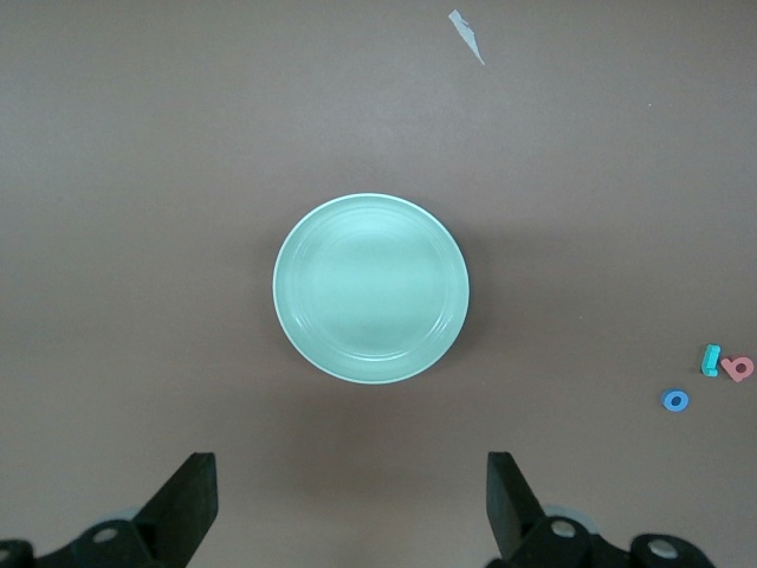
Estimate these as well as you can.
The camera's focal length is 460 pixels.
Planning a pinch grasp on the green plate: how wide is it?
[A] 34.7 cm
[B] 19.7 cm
[B]
